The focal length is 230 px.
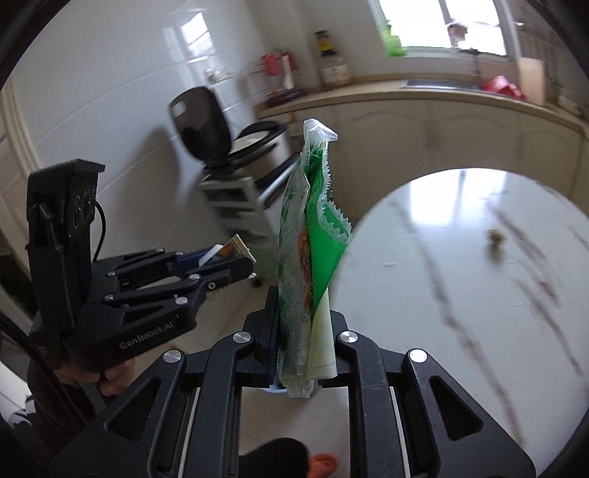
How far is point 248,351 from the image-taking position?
75mm

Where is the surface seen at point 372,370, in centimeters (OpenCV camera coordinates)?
(2.6, 4.3, 6.1)

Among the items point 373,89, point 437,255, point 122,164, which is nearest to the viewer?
point 437,255

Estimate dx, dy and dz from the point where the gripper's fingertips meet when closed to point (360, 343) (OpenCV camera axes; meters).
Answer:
(0.024, 0.002, -0.055)

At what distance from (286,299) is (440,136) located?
0.982m

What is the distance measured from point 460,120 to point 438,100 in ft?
0.387

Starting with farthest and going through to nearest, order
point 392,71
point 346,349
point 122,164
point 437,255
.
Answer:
point 392,71
point 122,164
point 437,255
point 346,349

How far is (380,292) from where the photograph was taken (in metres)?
0.243

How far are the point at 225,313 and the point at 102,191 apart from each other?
0.861 meters

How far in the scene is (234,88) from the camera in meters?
0.941

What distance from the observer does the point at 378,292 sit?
9.63 inches

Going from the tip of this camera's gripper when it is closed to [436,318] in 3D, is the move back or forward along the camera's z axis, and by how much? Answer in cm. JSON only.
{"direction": "forward", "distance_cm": 6.5}

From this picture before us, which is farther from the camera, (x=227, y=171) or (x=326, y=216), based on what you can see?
(x=227, y=171)

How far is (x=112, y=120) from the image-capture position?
0.534 meters

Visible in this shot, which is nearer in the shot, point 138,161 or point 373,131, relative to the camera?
point 138,161

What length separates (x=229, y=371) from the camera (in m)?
0.061

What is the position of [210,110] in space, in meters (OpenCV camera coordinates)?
(-0.248, -0.388, 0.586)

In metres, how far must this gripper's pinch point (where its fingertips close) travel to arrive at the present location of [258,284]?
1.190

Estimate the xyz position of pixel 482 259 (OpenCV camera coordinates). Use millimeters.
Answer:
(246, 28, 215)

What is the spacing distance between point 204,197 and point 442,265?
0.929 m

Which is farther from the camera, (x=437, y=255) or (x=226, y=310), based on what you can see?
(x=226, y=310)

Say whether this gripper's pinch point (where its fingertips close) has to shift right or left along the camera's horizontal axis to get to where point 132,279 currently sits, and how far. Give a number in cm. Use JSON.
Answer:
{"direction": "left", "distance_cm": 14.4}

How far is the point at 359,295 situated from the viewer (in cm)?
25.0

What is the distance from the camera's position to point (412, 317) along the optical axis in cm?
20.6

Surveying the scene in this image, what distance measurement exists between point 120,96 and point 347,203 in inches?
47.41

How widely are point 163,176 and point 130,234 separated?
0.256 meters

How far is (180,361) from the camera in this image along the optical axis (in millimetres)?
63
